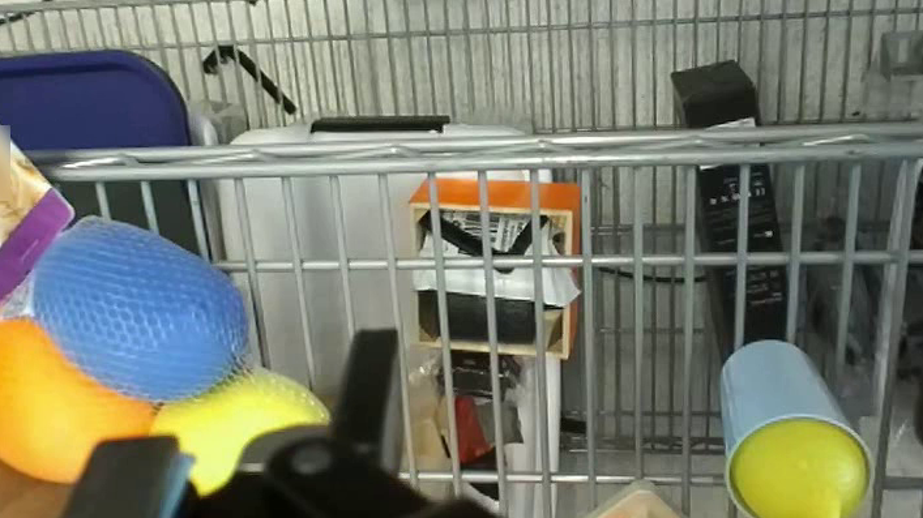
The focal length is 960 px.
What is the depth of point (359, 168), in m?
0.376
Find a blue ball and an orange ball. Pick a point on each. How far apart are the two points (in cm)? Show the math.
Blue ball: pixel (136, 307), depth ≈ 35.1 cm
Orange ball: pixel (38, 411), depth ≈ 37.1 cm
Difference across the image ≈ 6.1 cm
Depth difference = 37.1 − 35.1 = 2.0 cm
Straight-line distance = √(difference across the image² + depth difference²) = √(6.1² + 2.0²) = 6.4 cm
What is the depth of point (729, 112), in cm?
86.3
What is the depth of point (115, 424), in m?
0.378
